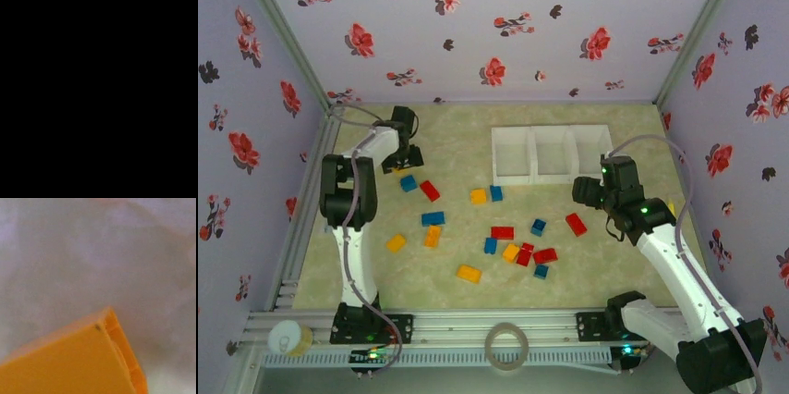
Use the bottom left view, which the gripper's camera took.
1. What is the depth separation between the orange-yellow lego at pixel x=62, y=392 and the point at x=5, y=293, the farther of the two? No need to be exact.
2 cm.
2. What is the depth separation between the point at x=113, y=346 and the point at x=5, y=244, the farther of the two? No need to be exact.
2 cm.
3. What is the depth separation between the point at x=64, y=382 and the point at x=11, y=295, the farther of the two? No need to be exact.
2 cm.
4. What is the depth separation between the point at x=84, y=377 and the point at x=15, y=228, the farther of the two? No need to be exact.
2 cm.
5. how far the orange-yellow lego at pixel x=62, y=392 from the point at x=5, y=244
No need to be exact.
6 cm.
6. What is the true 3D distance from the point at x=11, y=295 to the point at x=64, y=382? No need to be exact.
4 cm.
